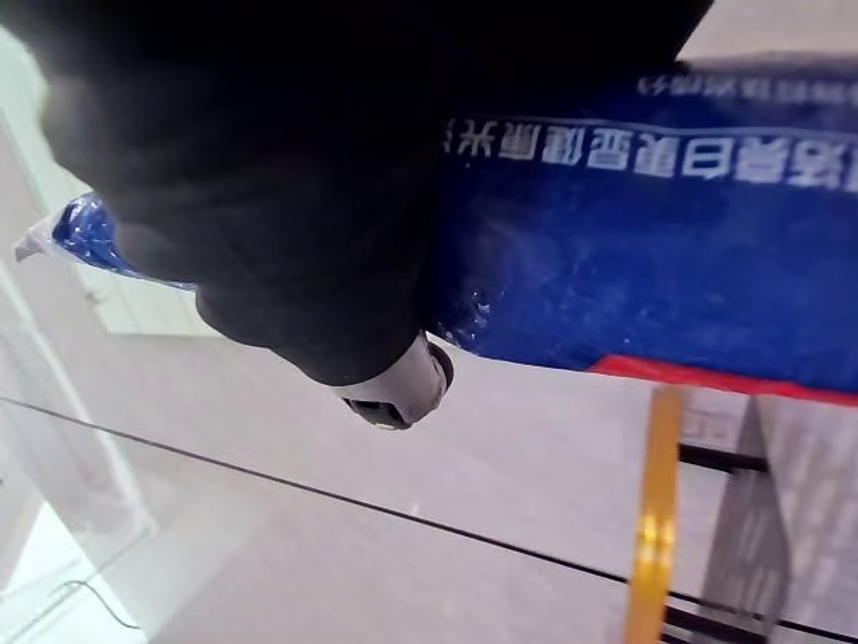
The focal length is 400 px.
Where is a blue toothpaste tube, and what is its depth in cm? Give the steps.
Pixel: (644, 255)
Edge pixels: (639, 77), (639, 376)
Apparent size = 376 - 77 = 299 px
Real size ≈ 4.8 cm
Depth = focal length * real size / apparent size = 400 * 4.8 / 299 = 6.4 cm
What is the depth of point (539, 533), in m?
0.34
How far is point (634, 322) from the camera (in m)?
0.07
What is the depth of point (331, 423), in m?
0.40
